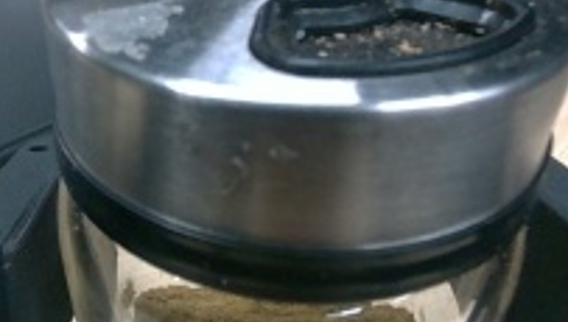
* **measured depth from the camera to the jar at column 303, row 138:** 51 millimetres
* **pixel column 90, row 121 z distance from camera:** 58 millimetres
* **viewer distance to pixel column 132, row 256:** 63 millimetres
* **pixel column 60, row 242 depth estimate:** 79 millimetres
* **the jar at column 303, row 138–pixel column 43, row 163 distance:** 47 millimetres
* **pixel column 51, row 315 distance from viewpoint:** 80 millimetres
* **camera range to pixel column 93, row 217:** 65 millimetres
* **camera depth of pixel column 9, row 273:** 67 millimetres
